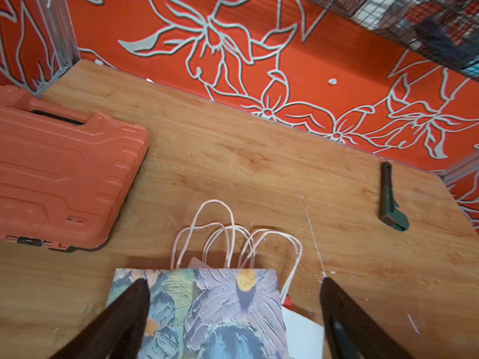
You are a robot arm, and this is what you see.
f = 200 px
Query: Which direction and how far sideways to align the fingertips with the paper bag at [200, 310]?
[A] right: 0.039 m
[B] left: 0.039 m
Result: [B] left: 0.039 m
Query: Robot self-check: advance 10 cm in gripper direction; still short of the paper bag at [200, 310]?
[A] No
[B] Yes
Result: [A] No
